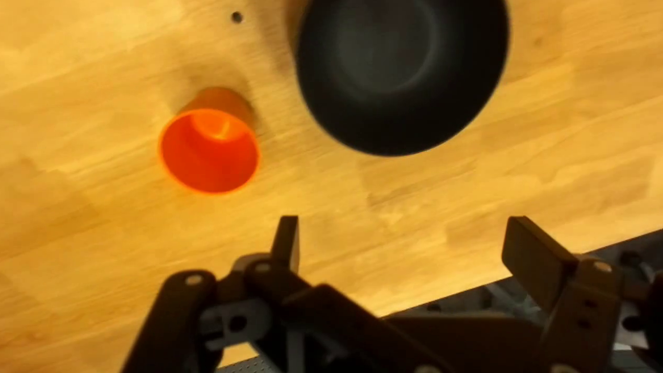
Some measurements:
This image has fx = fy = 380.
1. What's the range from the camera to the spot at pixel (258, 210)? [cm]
43.5 cm
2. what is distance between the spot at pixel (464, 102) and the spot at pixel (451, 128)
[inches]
1.0 in
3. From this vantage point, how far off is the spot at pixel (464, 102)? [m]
0.338 m
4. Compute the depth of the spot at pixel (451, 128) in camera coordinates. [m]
0.340 m
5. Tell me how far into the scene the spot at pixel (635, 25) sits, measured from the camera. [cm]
37.0 cm
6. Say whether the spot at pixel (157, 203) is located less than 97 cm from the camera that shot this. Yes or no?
Yes
